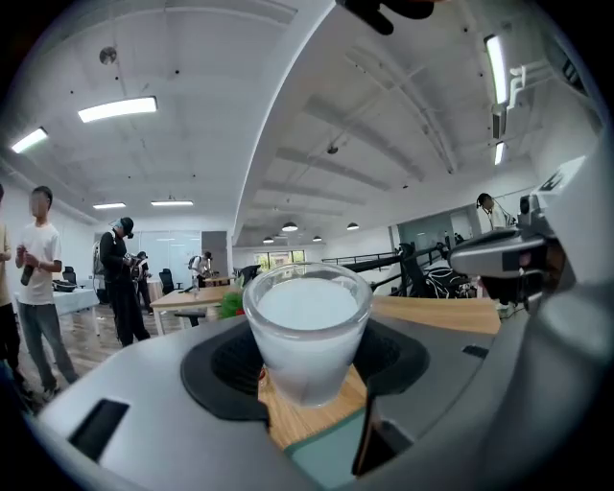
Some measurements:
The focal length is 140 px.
Q1. Is the spot at pixel (433, 192) nearer the camera than the spot at pixel (206, 137), or is it the reverse?
[A] the spot at pixel (433, 192) [B] the spot at pixel (206, 137)
A1. B

Q2. Is the spot at pixel (352, 247) nearer the camera than the spot at pixel (191, 238), or is it the reverse?
[A] the spot at pixel (191, 238) [B] the spot at pixel (352, 247)
A2. A

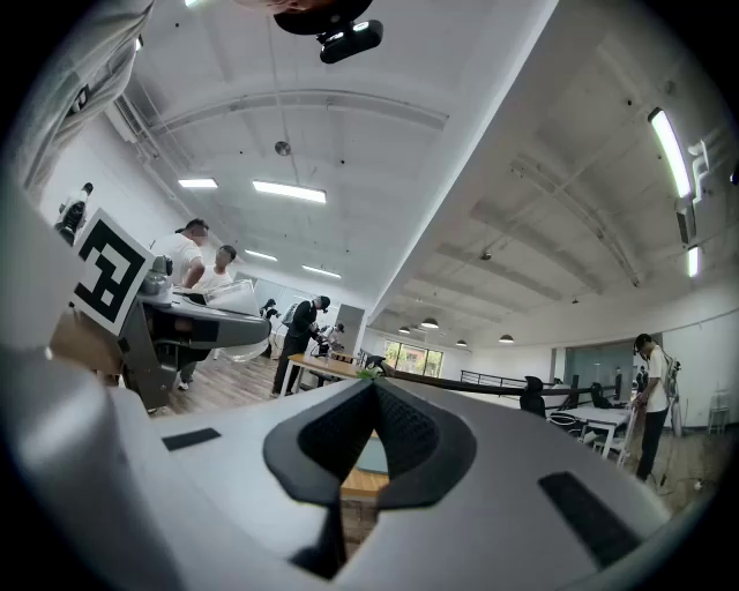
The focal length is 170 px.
Q3. Is the spot at pixel (341, 231) nearer the camera than the spot at pixel (479, 204), or is it the reverse?
[A] the spot at pixel (479, 204) [B] the spot at pixel (341, 231)
A3. A

Q4. Is the spot at pixel (239, 381) nearer the camera than the spot at pixel (351, 257), or is it the reverse?
[A] the spot at pixel (351, 257) [B] the spot at pixel (239, 381)
A4. B

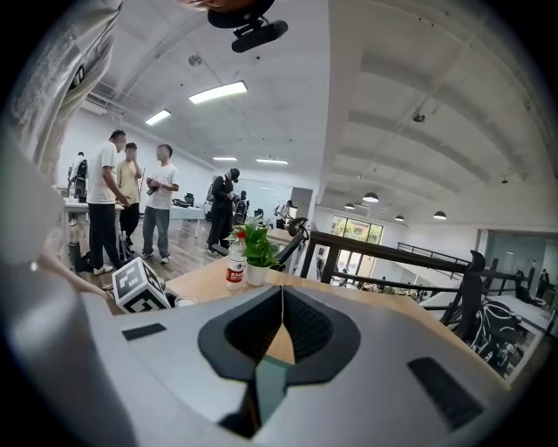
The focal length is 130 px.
Q5. Is the spot at pixel (173, 267) nearer the camera than the spot at pixel (182, 168), or is it the reverse?
[A] the spot at pixel (173, 267) [B] the spot at pixel (182, 168)
A5. A

Q6. Is the spot at pixel (220, 127) nearer the camera than the spot at pixel (392, 160), or is it the reverse?
[A] the spot at pixel (220, 127) [B] the spot at pixel (392, 160)
A6. B

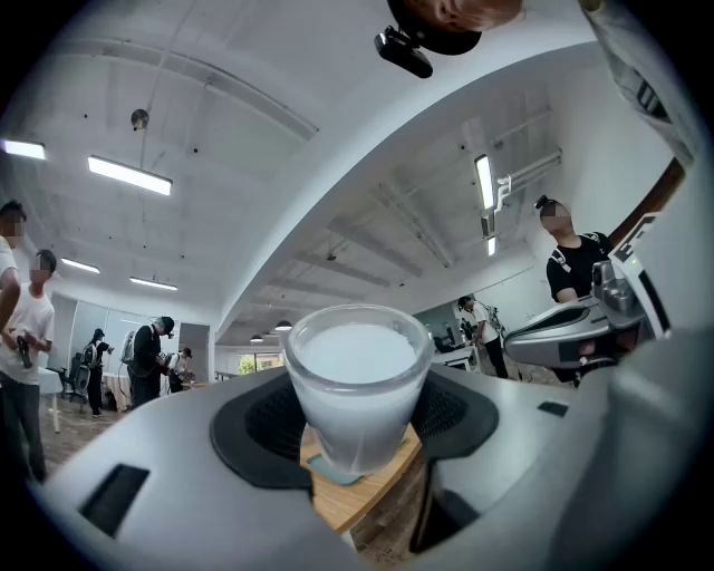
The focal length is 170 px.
Q7. Is the spot at pixel (500, 308) nearer the camera than the spot at pixel (324, 222), or is it the reverse?
[A] the spot at pixel (324, 222) [B] the spot at pixel (500, 308)
A7. A

Q8. Is the spot at pixel (425, 272) nearer the camera than the spot at pixel (447, 199), or is it the reverse?
[A] the spot at pixel (447, 199) [B] the spot at pixel (425, 272)
A8. A

